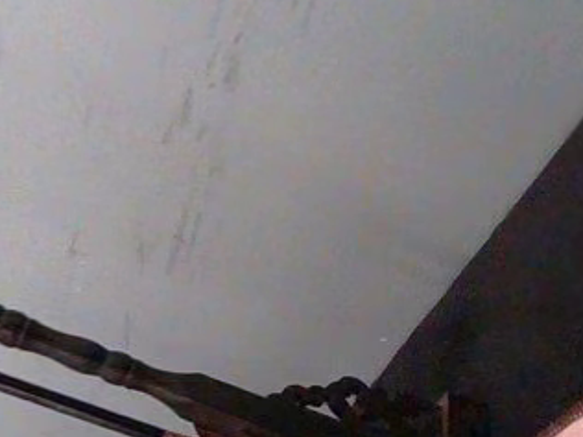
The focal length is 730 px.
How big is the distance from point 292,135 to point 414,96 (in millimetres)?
67

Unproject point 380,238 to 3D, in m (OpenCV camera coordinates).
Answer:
(0.052, 0.012, 0.422)

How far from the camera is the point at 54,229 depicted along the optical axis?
452 millimetres

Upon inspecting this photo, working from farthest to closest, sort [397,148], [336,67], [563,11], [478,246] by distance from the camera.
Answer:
1. [478,246]
2. [397,148]
3. [336,67]
4. [563,11]

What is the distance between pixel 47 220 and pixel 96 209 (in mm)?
35

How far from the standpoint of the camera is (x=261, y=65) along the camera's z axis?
1.199 ft

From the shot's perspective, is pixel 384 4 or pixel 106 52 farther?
pixel 106 52

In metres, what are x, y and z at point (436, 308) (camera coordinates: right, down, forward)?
(0.089, 0.055, 0.438)

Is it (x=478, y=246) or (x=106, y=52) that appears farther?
(x=478, y=246)

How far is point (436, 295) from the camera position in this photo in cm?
44.4

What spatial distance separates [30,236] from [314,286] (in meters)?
0.179

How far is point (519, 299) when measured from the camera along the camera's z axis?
0.340 metres

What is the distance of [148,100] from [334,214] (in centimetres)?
11.8

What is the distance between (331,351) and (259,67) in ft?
0.690

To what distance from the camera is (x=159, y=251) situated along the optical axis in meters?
0.453

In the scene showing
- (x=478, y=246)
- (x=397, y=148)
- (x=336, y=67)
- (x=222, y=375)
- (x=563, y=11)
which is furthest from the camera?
(x=222, y=375)

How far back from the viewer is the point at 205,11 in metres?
0.352

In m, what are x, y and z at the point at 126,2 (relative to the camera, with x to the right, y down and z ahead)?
(-0.077, -0.100, 0.355)

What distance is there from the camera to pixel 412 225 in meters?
0.413

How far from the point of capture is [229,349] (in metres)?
0.503

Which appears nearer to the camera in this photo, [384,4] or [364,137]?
[384,4]

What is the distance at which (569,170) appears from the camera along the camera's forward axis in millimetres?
340

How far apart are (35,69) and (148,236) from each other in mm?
115
